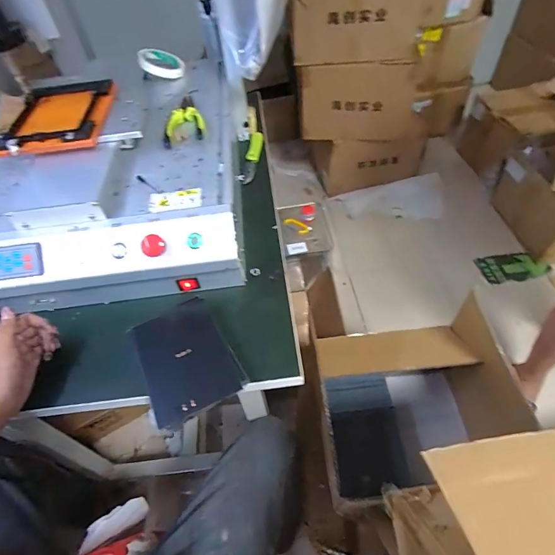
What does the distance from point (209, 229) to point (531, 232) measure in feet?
4.99

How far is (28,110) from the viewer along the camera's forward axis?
0.63m

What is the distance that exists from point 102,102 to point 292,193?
1.29m

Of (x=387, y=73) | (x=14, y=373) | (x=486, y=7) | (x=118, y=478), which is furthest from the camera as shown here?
(x=486, y=7)

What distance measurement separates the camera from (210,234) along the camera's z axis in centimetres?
47.9

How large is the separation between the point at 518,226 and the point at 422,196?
41.1 centimetres

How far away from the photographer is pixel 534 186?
146.6 centimetres

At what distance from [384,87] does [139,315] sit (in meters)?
1.33

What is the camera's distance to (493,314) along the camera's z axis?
4.464 ft

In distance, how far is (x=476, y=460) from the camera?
1.084 feet

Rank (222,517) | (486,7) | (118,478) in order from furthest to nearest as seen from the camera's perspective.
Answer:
1. (486,7)
2. (118,478)
3. (222,517)

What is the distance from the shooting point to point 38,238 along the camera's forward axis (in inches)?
18.77

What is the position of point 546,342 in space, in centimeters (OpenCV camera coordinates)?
(73.5, 17.6, 102.6)

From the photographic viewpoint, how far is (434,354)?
0.71 metres

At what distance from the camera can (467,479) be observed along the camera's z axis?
12.50 inches

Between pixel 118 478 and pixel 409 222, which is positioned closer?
pixel 118 478

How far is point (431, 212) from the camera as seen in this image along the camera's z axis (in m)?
1.71

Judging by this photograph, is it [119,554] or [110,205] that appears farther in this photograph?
[119,554]

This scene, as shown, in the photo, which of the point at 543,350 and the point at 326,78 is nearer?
the point at 543,350

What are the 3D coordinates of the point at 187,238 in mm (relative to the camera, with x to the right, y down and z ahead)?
(-117, -51, 477)

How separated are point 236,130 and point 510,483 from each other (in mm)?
761

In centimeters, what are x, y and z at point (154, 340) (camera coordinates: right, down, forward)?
(-16.6, 8.4, 49.8)

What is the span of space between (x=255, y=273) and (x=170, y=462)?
691 millimetres
